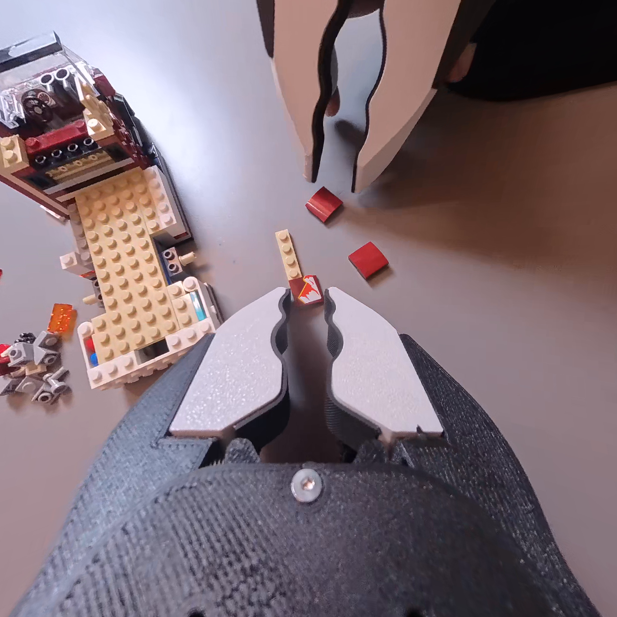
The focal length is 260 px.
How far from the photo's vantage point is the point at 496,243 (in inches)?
5.94

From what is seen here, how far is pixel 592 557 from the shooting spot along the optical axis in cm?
11.7

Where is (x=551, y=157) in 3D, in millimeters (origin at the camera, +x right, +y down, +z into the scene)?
(151, -94, 161)

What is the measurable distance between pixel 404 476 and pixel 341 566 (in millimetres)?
19

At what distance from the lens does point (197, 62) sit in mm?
188

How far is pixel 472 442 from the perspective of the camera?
61mm

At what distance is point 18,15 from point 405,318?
0.375 metres

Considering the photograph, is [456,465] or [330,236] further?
[330,236]

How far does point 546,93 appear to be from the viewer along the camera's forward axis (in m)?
0.169

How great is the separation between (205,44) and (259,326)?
23.0 centimetres

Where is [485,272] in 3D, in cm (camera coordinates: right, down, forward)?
(10.1, -2.1, 14.7)

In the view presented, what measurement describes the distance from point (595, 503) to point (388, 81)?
0.697ft

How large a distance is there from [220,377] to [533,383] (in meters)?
0.154

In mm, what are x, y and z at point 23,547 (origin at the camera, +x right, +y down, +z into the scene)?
(-140, 117, 127)

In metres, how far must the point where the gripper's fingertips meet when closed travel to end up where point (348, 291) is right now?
0.024

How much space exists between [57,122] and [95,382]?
0.473 feet

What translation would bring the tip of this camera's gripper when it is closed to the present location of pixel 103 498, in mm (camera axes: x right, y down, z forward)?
(-40, 46, -93)

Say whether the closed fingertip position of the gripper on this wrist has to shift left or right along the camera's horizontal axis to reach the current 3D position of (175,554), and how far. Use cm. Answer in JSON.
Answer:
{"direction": "left", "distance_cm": 2.1}

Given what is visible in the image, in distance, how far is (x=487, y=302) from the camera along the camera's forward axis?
5.66 inches

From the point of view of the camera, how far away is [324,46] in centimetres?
11.1

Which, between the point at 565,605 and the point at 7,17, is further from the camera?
the point at 7,17

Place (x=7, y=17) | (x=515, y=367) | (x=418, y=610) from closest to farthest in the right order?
(x=418, y=610) < (x=515, y=367) < (x=7, y=17)

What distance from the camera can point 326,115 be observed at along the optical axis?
16.9 cm

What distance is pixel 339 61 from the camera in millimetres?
183

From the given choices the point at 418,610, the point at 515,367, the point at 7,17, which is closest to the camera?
the point at 418,610

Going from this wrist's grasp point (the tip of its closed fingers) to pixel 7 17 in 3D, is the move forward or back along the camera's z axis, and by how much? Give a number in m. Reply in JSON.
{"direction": "forward", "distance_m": 0.061}

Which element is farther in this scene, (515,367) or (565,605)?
(515,367)
